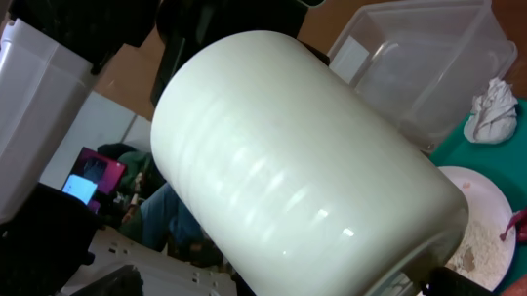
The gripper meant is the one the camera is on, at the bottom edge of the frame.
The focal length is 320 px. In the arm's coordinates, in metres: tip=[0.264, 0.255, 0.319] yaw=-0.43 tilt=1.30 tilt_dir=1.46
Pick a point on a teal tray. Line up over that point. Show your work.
Teal tray: at (515, 162)
Spot straight below the gripper: (283, 282)
Gap right in the image ≈ 0.046 m
Gap up in the image ≈ 0.216 m
Image right, in the arm's axes = (cos(yaw), sin(yaw)) = (cos(-0.43), sin(-0.43)) = (0.909, -0.417)
Image up, in the arm's axes = (-sin(yaw), cos(yaw)) = (0.417, 0.909)
Move = gap right × image right + gap up × image up = 0.046 × (0.909, -0.417) + 0.216 × (0.417, 0.909) = (0.132, 0.177) m
Goal = tip + move = (0.264, 0.255) + (0.132, 0.177) = (0.396, 0.432) m
Distance to move = √(0.132² + 0.177²) = 0.221 m
Lined up already (within 0.02 m)? 0.221 ≥ 0.02, so no
